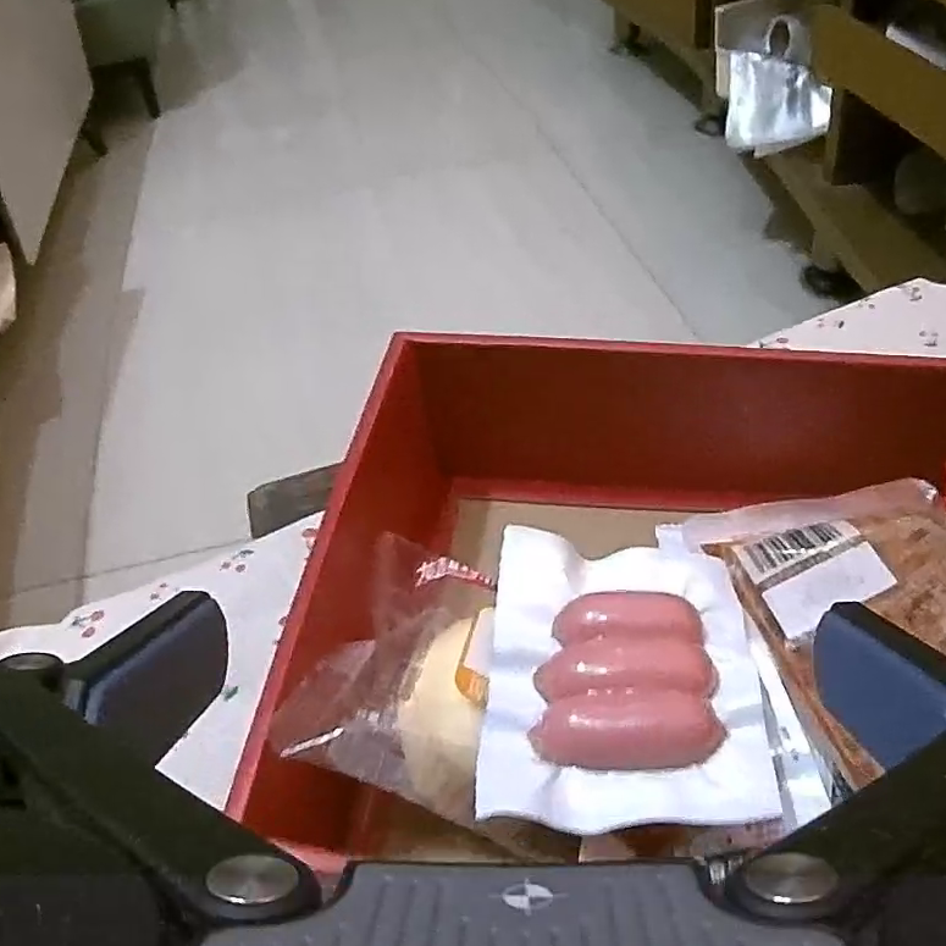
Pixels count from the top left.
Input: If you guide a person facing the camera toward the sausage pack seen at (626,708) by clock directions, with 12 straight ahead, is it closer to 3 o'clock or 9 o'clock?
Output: 9 o'clock
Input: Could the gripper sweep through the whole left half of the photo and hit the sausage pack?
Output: No
